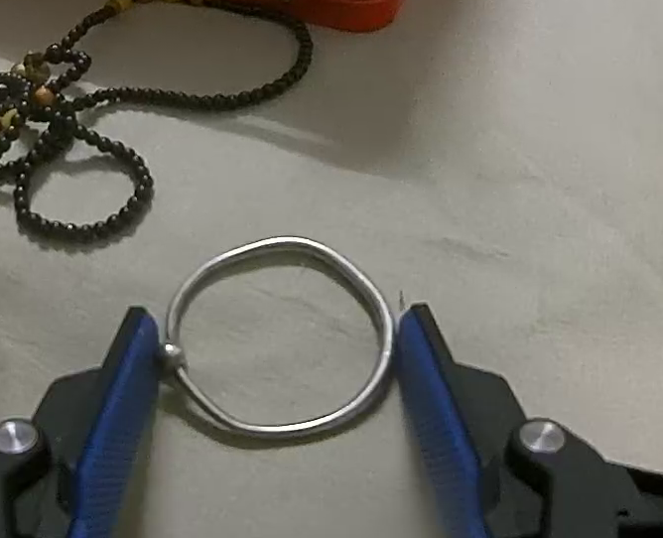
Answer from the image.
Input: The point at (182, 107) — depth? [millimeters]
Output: 159 mm
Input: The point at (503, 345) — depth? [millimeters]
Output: 128 mm
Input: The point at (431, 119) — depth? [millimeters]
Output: 161 mm
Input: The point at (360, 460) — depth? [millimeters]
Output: 115 mm
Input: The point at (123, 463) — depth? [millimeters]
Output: 90 mm
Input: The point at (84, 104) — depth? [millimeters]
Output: 151 mm
